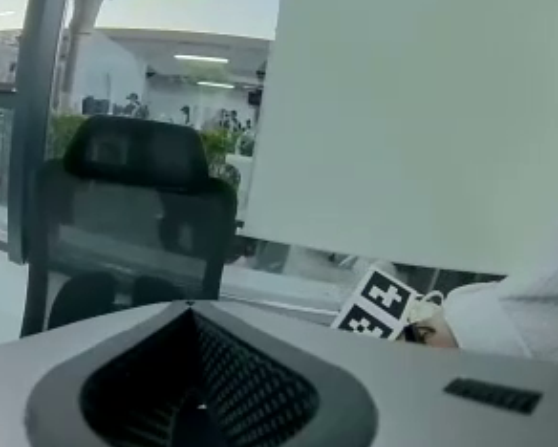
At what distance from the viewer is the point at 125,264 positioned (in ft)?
2.01

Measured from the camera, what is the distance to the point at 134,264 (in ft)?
2.05

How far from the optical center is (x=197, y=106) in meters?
0.82

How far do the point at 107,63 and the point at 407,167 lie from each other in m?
1.02

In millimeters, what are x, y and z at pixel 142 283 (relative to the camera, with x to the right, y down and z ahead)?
(-306, 151, 623)

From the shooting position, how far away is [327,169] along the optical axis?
84.9cm

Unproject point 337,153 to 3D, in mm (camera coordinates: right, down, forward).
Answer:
(172, -195, 839)

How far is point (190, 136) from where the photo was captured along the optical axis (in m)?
0.66

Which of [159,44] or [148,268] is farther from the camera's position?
[159,44]

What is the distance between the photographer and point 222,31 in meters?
0.74

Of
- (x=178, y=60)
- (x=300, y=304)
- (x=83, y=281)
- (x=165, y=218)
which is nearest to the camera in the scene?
(x=83, y=281)

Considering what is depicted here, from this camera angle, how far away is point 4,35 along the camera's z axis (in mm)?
636

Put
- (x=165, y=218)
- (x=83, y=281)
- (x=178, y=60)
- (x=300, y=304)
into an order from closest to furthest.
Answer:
(x=83, y=281), (x=165, y=218), (x=178, y=60), (x=300, y=304)

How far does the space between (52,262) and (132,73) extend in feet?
2.12

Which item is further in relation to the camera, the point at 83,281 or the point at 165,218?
the point at 165,218

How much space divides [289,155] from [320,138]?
0.10 meters

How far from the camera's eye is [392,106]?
2.676ft

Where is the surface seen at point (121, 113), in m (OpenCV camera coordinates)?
(-0.513, -0.360, 0.805)

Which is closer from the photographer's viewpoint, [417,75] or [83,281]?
[83,281]

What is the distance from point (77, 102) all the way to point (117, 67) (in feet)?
0.67

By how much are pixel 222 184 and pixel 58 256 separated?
0.45 meters

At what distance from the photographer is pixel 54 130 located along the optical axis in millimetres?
798

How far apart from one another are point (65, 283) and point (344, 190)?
778 mm
